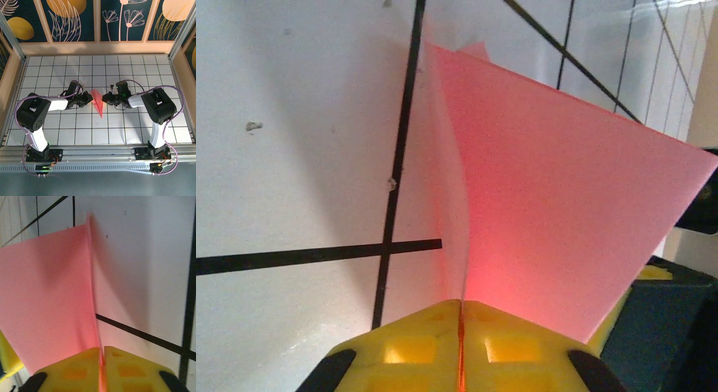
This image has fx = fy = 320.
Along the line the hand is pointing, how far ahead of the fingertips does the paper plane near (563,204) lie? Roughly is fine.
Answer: approx. 3 cm
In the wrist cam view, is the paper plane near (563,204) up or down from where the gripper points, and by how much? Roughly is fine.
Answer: up 2 cm
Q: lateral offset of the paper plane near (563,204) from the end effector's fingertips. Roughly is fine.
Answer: right 3 cm
